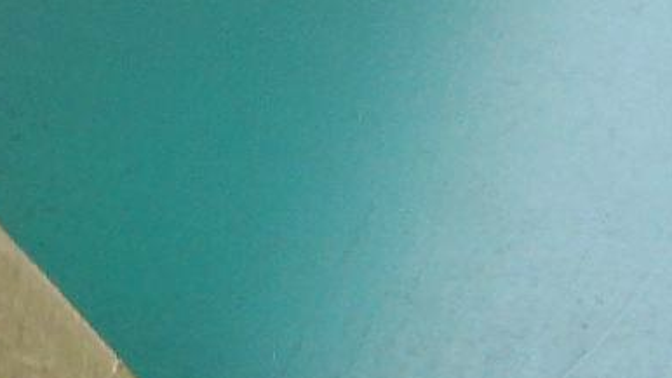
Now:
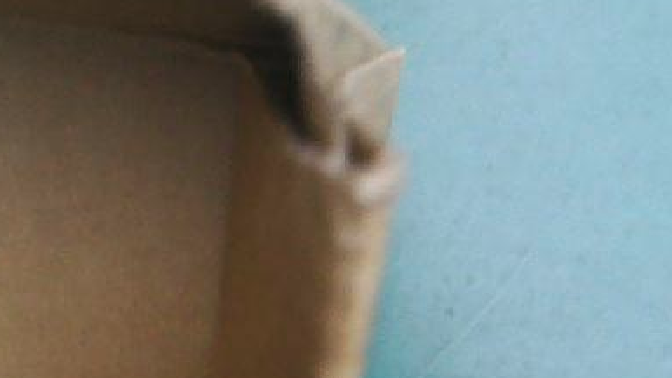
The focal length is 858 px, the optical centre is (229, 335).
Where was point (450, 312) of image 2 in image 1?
[574, 342]
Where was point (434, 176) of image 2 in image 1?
[552, 243]
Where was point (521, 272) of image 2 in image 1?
[632, 310]
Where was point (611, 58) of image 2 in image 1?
out of view
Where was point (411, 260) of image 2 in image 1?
[539, 304]
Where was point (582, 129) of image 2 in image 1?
[670, 205]
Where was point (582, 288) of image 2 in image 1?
out of view
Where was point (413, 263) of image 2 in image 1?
[540, 306]
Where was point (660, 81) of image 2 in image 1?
out of view
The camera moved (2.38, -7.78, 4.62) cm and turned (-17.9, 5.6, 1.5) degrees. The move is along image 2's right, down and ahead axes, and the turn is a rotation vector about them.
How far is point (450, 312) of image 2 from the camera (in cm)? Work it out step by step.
In image 1: (574, 342)
Lens distortion: small
With the camera's turn undone = (574, 342) rotated by (17.9, -5.6, -1.5) degrees = (490, 62)
Disparity in y = 62 - 312 = -250 px
Pixels from centre = 62 - 335 = -273 px
Depth = (focal length × move down - pixels from centre × move ahead) / disparity = (858 × (-7.78) - (-273) × 4.62) / (-250) = (-6675.24 - (-1261.26)) / (-250) = -5413.98 / (-250) = 21.7 cm
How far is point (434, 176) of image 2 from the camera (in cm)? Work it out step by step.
In image 1: (552, 243)
Lens distortion: small
With the camera's turn undone = (552, 243) rotated by (17.9, -5.6, -1.5) degrees = (476, -48)
Disparity in y = -48 - 176 = -224 px
Pixels from centre = -48 - 335 = -383 px
Depth = (focal length × move down - pixels from centre × move ahead) / disparity = (858 × (-7.78) - (-383) × 4.62) / (-224) = (-6675.24 - (-1769.46)) / (-224) = -4905.78 / (-224) = 21.9 cm
